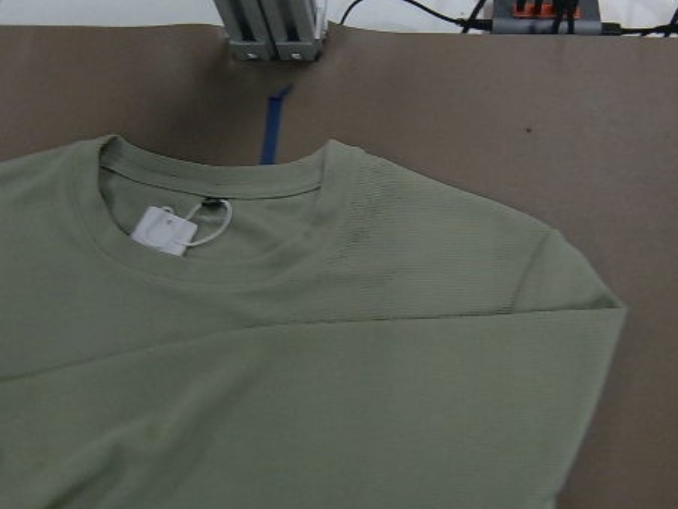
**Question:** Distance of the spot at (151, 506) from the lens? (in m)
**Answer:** About 0.432 m

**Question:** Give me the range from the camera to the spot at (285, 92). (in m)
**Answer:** About 0.517 m

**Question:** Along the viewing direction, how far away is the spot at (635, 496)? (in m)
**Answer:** About 0.409 m

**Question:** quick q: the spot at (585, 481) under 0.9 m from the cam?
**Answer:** Yes

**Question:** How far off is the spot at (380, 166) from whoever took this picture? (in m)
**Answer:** About 0.485 m

